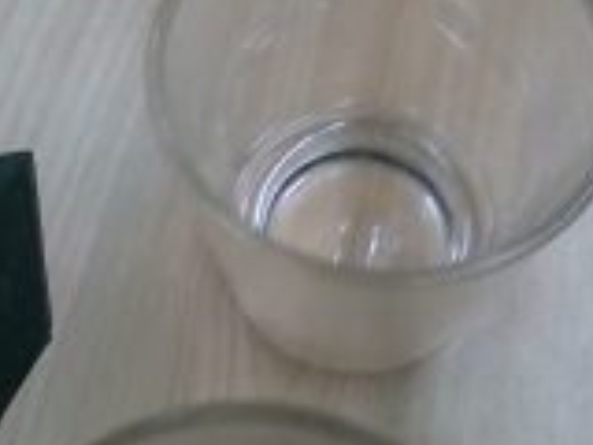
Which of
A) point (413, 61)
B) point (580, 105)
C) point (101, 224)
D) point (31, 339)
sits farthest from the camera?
point (101, 224)

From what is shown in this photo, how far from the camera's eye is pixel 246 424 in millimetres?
105

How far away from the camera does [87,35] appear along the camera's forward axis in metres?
0.225

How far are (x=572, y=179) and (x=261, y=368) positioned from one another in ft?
0.302

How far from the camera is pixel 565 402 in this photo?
187mm

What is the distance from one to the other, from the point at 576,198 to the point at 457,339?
8.3 centimetres

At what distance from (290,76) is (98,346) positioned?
0.078 m

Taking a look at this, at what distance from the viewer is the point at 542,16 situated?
13.9 cm

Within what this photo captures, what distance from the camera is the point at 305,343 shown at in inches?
6.77

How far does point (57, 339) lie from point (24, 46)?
84 millimetres

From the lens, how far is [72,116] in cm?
21.6

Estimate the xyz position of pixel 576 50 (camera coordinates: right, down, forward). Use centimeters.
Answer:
(4.7, -2.9, 13.3)

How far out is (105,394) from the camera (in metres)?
0.190

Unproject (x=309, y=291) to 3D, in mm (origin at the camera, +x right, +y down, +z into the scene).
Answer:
(2, 10, 124)

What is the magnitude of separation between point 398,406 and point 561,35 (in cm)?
9.3

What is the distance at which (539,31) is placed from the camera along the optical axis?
141 millimetres

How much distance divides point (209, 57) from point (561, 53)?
2.47 inches

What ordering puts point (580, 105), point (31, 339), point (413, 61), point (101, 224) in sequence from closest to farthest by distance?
point (31, 339), point (580, 105), point (413, 61), point (101, 224)

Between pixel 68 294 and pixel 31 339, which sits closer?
pixel 31 339

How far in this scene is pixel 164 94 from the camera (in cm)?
12.2

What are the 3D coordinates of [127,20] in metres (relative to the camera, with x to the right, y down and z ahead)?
(-0.047, -0.057, 0.226)

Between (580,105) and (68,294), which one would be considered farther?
(68,294)
